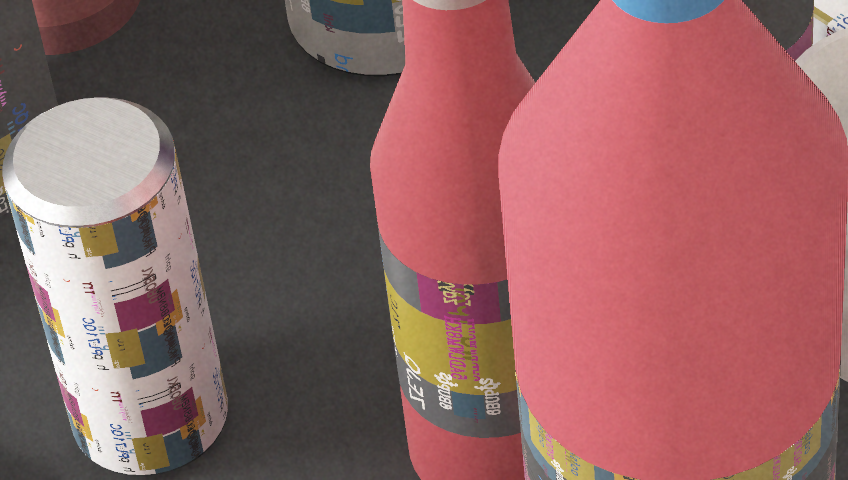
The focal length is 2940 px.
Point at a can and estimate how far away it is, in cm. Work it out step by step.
Position in the image: (118, 283)
Endpoints: (38, 307), (199, 266)
Apparent size = √((199 − 38)² + (307 − 266)²) = 166 px
Actual size ≈ 5.2 cm
Distance from the camera = focal length × actual size / apparent size = 2940 × 5.2 / 166 = 92.1 cm
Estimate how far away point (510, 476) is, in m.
0.943
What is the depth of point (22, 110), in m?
1.034
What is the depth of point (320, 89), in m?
1.090
